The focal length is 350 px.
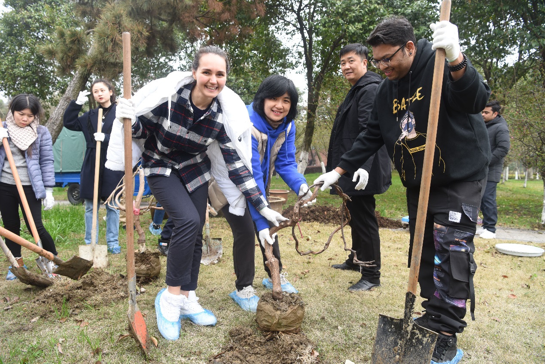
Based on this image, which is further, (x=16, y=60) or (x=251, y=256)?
(x=16, y=60)

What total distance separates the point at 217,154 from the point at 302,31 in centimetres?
818

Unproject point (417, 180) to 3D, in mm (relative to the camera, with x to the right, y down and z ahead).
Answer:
(867, -10, 2109)

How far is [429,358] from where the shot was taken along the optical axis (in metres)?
1.77

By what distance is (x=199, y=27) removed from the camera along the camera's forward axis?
8742mm

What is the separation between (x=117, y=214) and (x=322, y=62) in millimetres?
7508

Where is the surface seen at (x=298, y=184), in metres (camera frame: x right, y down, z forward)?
(0.21, 0.02, 2.85)

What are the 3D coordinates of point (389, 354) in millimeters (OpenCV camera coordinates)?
(633, 935, 1906)

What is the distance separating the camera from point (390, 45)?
79.8 inches

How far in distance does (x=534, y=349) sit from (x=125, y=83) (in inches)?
124

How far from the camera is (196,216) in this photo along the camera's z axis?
93.8 inches

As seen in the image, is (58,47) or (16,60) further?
(16,60)

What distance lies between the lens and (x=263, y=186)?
2809 mm

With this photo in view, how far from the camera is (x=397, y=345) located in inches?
74.8

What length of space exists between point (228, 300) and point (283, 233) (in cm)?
272

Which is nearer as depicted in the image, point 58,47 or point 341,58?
point 341,58

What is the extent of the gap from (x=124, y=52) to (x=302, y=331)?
84.5 inches

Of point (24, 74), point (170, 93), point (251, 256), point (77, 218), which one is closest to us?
point (170, 93)

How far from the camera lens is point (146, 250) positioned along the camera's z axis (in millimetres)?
3529

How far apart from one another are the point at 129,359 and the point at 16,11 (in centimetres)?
1644

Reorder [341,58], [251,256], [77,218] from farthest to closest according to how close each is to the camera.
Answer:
[77,218] → [341,58] → [251,256]

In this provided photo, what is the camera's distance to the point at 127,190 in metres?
2.14

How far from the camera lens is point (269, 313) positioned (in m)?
2.21
